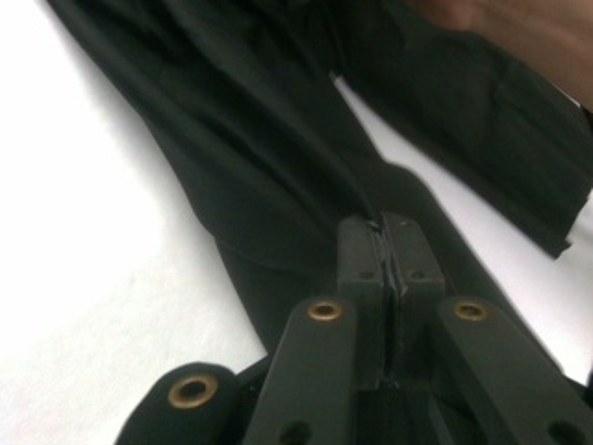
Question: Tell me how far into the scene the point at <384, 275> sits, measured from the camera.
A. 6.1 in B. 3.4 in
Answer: B. 3.4 in

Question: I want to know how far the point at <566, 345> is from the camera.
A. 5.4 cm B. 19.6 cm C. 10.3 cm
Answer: B. 19.6 cm

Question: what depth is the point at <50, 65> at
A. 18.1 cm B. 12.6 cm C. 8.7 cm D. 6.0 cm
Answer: A. 18.1 cm

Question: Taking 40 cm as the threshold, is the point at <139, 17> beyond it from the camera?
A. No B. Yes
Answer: A. No

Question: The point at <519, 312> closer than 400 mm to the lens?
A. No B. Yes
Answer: B. Yes

